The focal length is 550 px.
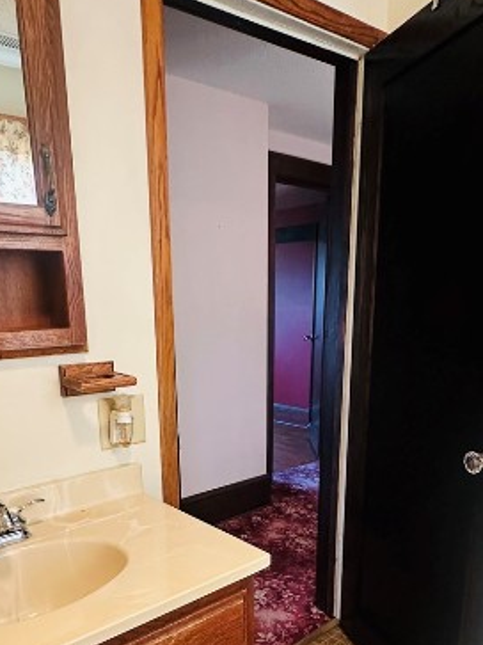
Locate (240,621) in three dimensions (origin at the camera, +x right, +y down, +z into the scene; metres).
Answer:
(0.00, 0.62, 1.01)

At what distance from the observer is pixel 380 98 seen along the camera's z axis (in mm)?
1943

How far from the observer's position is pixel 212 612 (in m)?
0.96

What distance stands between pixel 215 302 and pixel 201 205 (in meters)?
0.49

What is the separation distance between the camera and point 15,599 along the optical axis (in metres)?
1.04

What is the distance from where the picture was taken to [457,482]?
146cm

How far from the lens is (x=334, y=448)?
81.9 inches

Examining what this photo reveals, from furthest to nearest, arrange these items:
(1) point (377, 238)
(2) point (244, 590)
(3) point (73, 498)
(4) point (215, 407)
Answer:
(4) point (215, 407), (1) point (377, 238), (3) point (73, 498), (2) point (244, 590)

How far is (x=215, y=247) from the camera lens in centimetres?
309

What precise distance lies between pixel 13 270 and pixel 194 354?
1.77m

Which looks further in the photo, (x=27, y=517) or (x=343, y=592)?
(x=343, y=592)

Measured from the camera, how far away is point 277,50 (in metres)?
2.56

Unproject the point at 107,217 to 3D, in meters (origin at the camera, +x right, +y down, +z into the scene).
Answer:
(-0.32, -0.22, 1.37)

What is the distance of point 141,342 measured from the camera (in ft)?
4.66

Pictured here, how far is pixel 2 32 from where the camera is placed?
4.08 ft

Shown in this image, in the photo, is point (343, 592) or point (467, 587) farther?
point (343, 592)

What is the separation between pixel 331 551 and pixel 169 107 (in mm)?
2162

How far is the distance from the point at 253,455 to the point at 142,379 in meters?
2.04

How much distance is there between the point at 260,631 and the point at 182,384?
4.45 feet

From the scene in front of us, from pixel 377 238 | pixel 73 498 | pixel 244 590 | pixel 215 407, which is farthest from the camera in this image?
pixel 215 407

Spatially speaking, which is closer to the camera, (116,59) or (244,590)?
(244,590)

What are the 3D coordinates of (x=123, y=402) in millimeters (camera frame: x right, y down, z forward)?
(-299, 216, 1363)

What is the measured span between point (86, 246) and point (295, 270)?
433cm
